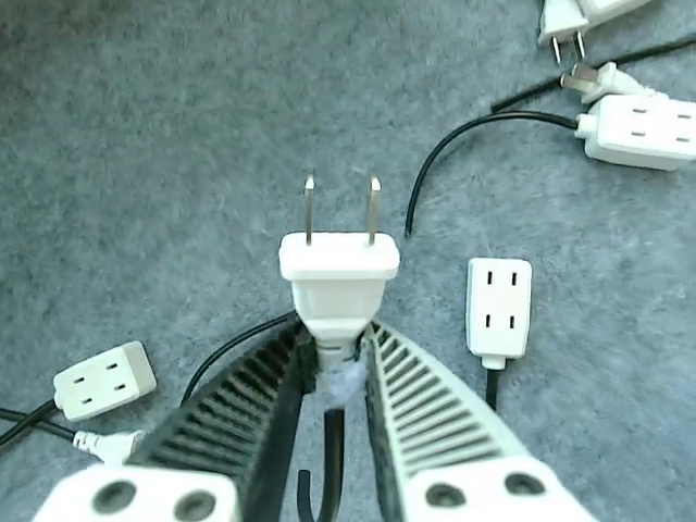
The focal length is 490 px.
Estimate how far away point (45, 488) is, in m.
0.288
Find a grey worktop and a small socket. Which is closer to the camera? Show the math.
Grey worktop: at (164, 131), depth ≈ 28.9 cm
Small socket: at (499, 308), depth ≈ 24.8 cm
Depths: 24.8 < 28.9
Closer to the camera: small socket
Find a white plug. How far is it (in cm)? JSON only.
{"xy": [339, 266], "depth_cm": 10.0}
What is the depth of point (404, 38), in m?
0.275
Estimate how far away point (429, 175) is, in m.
0.272
